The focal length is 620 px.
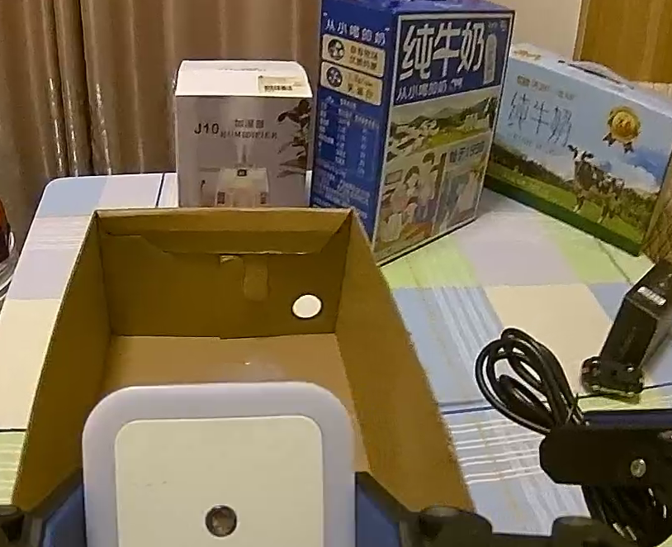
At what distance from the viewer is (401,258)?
70.1cm

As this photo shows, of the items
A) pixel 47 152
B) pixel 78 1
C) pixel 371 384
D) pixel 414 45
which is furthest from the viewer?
pixel 47 152

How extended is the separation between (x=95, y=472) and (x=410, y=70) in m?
0.51

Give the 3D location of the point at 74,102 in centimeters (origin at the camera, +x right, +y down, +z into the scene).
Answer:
(-68.1, -47.5, 150.1)

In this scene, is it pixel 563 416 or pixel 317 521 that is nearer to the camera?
pixel 317 521

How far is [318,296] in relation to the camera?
54.1 centimetres

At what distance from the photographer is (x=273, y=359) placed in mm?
528

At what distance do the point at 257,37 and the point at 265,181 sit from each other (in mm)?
1078

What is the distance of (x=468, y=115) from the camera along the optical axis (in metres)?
0.67

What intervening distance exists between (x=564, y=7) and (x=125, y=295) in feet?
2.62

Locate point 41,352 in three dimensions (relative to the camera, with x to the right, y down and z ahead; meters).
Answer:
(-0.260, 0.068, 0.499)

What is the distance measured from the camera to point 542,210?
2.779 ft

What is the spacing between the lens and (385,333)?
0.41 m

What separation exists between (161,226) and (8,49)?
132.2 cm

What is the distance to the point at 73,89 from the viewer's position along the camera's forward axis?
1484 millimetres

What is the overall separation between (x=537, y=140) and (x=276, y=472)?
77.3 cm

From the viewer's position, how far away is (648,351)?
0.56 m

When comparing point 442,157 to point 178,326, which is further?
point 442,157

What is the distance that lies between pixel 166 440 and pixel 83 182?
0.73 m

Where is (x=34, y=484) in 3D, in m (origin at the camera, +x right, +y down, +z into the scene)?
(-0.144, 0.102, 0.259)

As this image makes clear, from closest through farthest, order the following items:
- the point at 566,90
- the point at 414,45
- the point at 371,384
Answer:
the point at 371,384, the point at 414,45, the point at 566,90

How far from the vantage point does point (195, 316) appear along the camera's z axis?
52.8 centimetres

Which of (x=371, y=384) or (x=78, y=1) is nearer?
(x=371, y=384)
